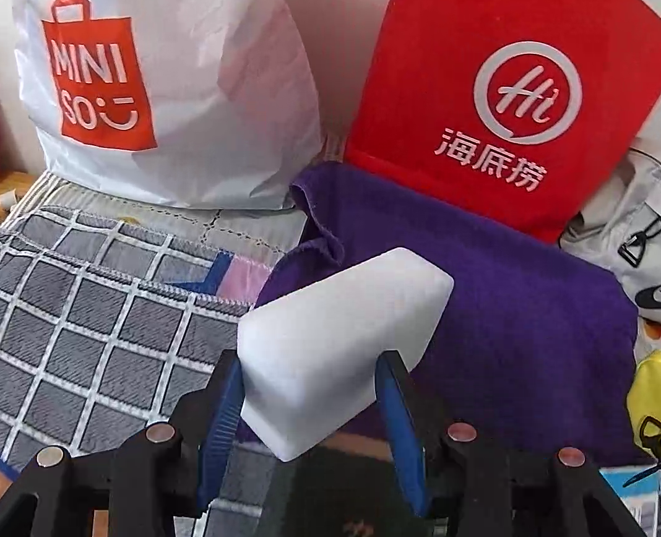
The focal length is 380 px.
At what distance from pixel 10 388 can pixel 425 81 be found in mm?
350

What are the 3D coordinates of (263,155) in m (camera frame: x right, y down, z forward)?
(-0.046, -0.078, 0.253)

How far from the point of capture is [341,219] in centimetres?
30.5

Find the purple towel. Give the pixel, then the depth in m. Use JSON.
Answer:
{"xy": [501, 304], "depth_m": 0.305}

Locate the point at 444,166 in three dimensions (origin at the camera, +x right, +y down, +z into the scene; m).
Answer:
(0.093, -0.082, 0.292)

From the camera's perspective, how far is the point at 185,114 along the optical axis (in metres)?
0.19

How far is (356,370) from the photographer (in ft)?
0.37

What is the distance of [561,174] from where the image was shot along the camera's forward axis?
27.0cm

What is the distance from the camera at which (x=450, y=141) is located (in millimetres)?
273

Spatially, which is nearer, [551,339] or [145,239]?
[145,239]

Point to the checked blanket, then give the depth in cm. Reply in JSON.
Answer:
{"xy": [56, 329], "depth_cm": 20.5}

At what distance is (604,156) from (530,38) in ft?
0.41

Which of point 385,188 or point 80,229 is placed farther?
point 385,188

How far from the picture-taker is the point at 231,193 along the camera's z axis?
0.868 feet

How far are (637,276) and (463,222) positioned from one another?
22.8cm

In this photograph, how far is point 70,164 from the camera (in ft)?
0.83

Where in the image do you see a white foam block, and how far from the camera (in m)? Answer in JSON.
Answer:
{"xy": [347, 336], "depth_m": 0.112}

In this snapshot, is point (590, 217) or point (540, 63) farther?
point (590, 217)

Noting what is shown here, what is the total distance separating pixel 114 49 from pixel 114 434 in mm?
214

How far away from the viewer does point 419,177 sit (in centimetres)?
30.6
